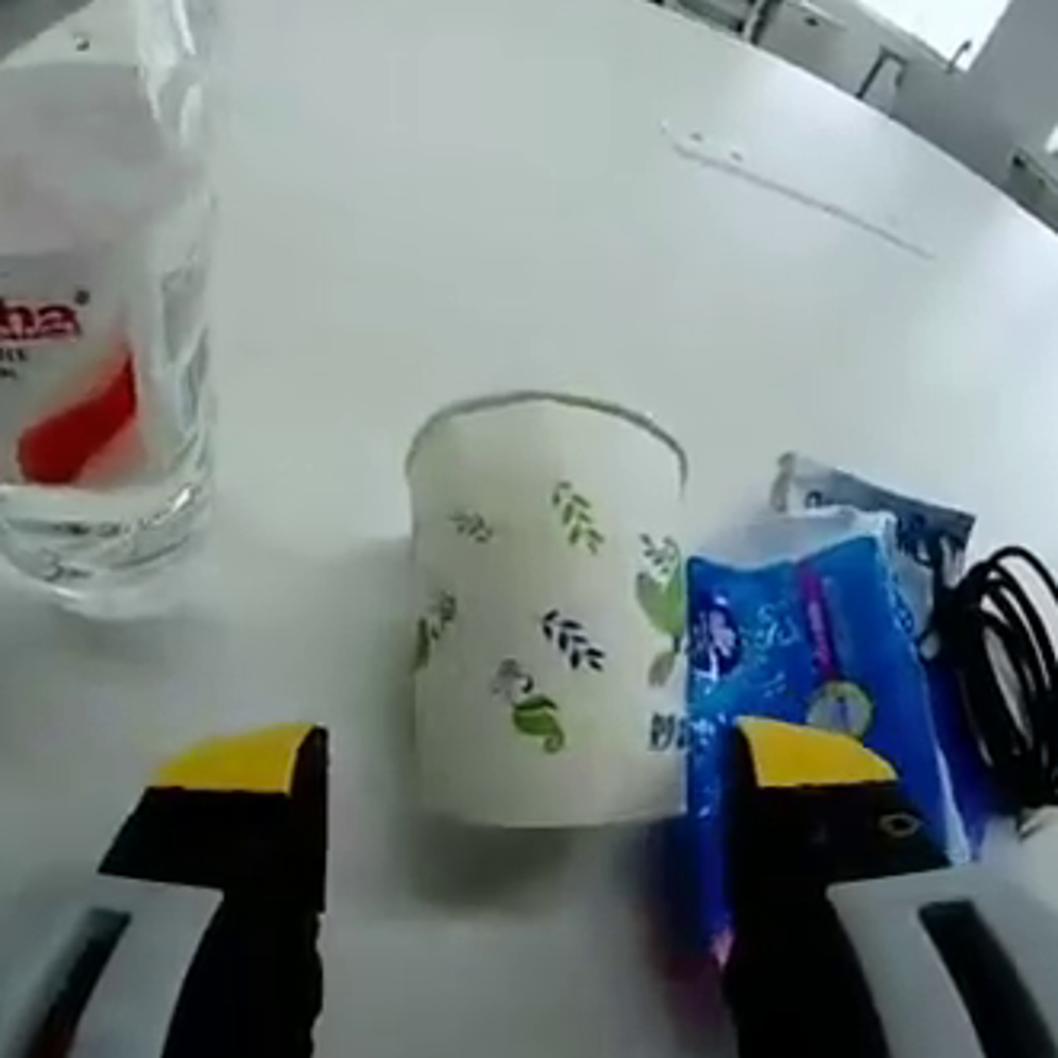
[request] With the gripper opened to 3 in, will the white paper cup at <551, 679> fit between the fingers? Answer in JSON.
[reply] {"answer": true}
